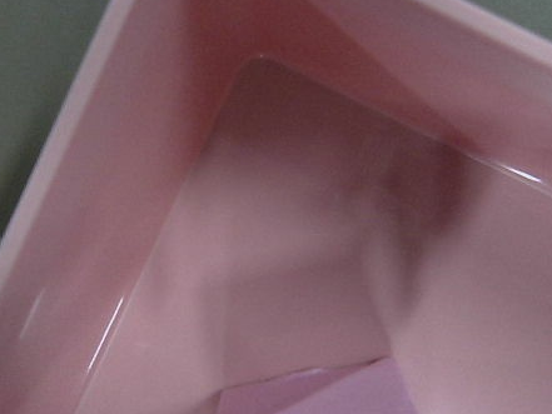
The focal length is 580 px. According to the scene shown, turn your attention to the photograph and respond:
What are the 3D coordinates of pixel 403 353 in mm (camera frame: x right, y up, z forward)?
(46, -53, 213)

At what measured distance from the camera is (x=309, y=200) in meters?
0.210

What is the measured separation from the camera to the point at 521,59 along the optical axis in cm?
10.9

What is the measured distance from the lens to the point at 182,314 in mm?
217

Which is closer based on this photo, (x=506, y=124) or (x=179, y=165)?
(x=506, y=124)

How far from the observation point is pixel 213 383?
0.715ft

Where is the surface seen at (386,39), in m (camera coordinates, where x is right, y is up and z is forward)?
(0.026, 0.039, 0.134)

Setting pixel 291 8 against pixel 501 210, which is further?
pixel 501 210

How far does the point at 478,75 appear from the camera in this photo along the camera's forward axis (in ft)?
0.422

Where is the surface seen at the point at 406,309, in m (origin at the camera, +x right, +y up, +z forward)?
(0.047, -0.037, 0.212)

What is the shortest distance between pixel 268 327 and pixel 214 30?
0.353 ft

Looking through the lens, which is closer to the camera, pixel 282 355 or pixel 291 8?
pixel 291 8

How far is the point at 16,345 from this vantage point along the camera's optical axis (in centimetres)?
14.0

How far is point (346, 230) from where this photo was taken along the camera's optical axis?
0.691 feet

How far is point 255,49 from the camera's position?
0.203m

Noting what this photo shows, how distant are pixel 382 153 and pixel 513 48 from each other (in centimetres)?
10.2

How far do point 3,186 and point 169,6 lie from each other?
123mm

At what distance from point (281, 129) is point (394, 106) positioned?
0.041m

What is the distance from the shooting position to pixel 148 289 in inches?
8.53

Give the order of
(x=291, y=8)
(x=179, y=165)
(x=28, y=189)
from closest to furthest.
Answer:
(x=28, y=189) → (x=291, y=8) → (x=179, y=165)

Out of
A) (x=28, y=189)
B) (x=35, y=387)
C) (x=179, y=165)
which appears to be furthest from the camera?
(x=179, y=165)

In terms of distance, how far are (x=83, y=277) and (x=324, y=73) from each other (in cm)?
10.3

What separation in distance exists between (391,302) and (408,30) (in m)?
0.116
